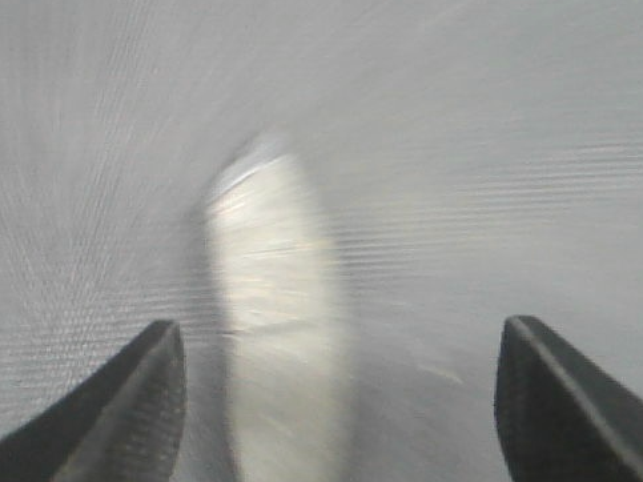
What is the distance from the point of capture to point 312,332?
0.736 ft

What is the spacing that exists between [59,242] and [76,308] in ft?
0.07

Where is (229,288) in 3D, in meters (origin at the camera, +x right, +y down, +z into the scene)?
(-0.031, 0.016, 0.221)

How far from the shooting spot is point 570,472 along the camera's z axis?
92mm

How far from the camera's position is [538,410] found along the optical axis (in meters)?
0.10

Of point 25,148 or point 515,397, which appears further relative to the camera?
point 25,148

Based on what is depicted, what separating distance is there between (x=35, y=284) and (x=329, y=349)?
98 mm

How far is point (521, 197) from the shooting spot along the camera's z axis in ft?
0.77

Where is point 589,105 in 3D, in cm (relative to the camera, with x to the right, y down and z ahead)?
(10.0, -5.1, 24.0)

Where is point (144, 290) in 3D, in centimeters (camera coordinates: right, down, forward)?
(-5.8, 1.6, 21.9)

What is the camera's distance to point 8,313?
0.708ft

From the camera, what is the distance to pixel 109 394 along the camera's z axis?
9.1 centimetres

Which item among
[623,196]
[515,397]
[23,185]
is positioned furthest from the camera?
[623,196]

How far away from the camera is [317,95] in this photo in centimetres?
22.9

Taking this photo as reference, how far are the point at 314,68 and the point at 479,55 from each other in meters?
0.06

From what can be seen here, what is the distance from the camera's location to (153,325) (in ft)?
0.38

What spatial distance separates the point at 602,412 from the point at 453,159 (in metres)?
0.16

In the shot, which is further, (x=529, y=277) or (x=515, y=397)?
(x=529, y=277)

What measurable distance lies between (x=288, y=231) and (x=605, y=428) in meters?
0.15

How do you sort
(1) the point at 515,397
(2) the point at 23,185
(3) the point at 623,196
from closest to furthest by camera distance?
(1) the point at 515,397
(2) the point at 23,185
(3) the point at 623,196

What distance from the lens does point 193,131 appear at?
22.4 centimetres

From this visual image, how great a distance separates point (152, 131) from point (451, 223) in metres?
0.11

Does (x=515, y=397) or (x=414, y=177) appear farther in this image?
(x=414, y=177)
